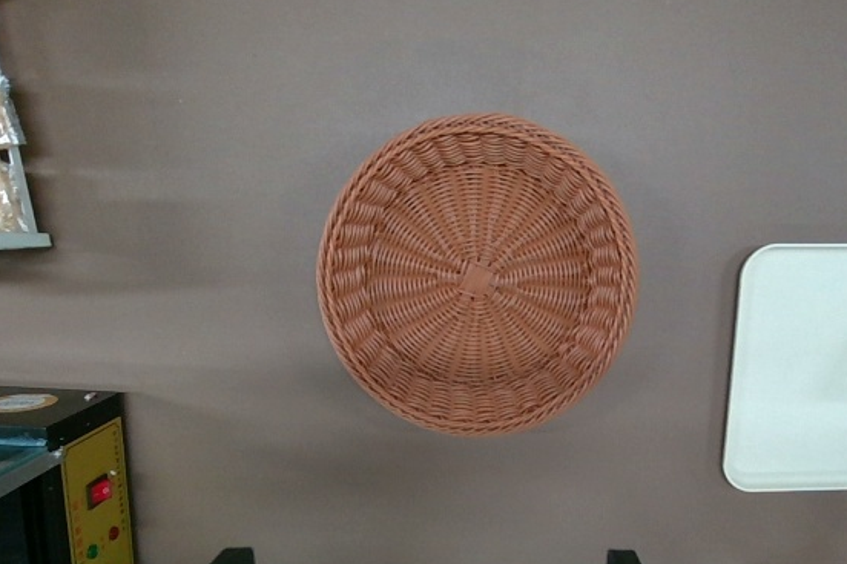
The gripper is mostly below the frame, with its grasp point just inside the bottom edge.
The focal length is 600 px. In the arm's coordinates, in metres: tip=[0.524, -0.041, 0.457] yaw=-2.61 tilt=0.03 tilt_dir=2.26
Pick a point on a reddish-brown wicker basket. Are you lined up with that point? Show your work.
Reddish-brown wicker basket: at (477, 253)
Spot straight below the gripper: (462, 333)
Offset right in the picture: about 0.016 m
Offset up in the picture: about 0.079 m
Picture right, in the arm's axes = (cos(yaw), sin(yaw)) = (cos(-2.61), sin(-2.61)) = (-0.862, -0.507)
Picture up, in the arm's axes = (-sin(yaw), cos(yaw)) = (0.507, -0.862)
Move = offset right * picture right + offset up * picture up = 0.016 * (-0.862, -0.507) + 0.079 * (0.507, -0.862) = (0.026, -0.076) m
Goal = tip + move = (0.524, -0.041) + (0.026, -0.076) = (0.550, -0.117) m
Length of the move = sqrt(0.026^2 + (-0.076)^2) = 0.080 m
Lined up (within 0.02 m)? 0.080 >= 0.02, so no
